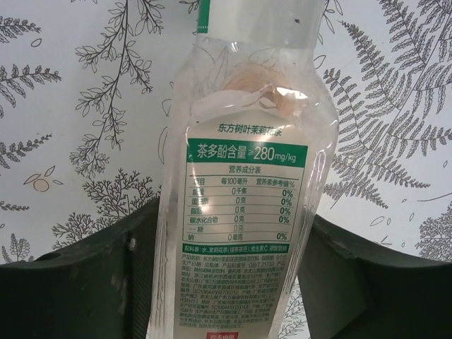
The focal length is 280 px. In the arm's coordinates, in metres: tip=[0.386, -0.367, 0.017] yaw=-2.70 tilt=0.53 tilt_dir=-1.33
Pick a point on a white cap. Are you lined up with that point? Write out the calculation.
White cap: pixel (287, 24)
Spot straight below the gripper: (225, 204)
Offset right in the picture ≈ 0.029 m
Offset up in the picture ≈ 0.088 m
Picture right, in the arm's axes = (cos(yaw), sin(yaw)) = (cos(-2.70), sin(-2.70)) = (-0.904, -0.427)
Picture up, in the arm's axes = (-sin(yaw), cos(yaw)) = (0.427, -0.904)
Move = offset right × picture right + offset up × picture up = 0.029 × (-0.904, -0.427) + 0.088 × (0.427, -0.904) = (0.011, -0.092) m
Goal = tip + move = (0.386, -0.367) + (0.011, -0.092) = (0.397, -0.459) m
Distance to move = √(0.011² + (-0.092)²) = 0.093 m
Lined up (within 0.02 m)? 0.093 ≥ 0.02, so no
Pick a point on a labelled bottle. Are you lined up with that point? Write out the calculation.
Labelled bottle: pixel (251, 140)
Spot straight below the gripper: (225, 204)
Offset right in the picture ≈ 0.003 m
Offset up in the picture ≈ 0.047 m
Picture right, in the arm's axes = (cos(yaw), sin(yaw)) = (cos(-2.70), sin(-2.70)) = (-0.904, -0.427)
Picture up, in the arm's axes = (-sin(yaw), cos(yaw)) = (0.427, -0.904)
Move = offset right × picture right + offset up × picture up = 0.003 × (-0.904, -0.427) + 0.047 × (0.427, -0.904) = (0.017, -0.044) m
Goal = tip + move = (0.386, -0.367) + (0.017, -0.044) = (0.403, -0.411) m
Distance to move = √(0.017² + (-0.044)²) = 0.047 m
Lined up (within 0.02 m)? 0.047 ≥ 0.02, so no
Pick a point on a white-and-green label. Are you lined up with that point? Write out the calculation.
White-and-green label: pixel (239, 218)
Spot straight below the gripper: (225, 204)
Offset right in the picture ≈ -0.001 m
Offset up in the picture ≈ 0.021 m, ignoring height (the point only appears below the landing spot because of the viewpoint)
Picture right, in the arm's axes = (cos(yaw), sin(yaw)) = (cos(-2.70), sin(-2.70)) = (-0.904, -0.427)
Picture up, in the arm's axes = (-sin(yaw), cos(yaw)) = (0.427, -0.904)
Move = offset right × picture right + offset up × picture up = -0.001 × (-0.904, -0.427) + 0.021 × (0.427, -0.904) = (0.010, -0.019) m
Goal = tip + move = (0.386, -0.367) + (0.010, -0.019) = (0.396, -0.386) m
Distance to move = √(0.010² + (-0.019)²) = 0.021 m
Lined up (within 0.02 m)? 0.021 ≥ 0.02, so no
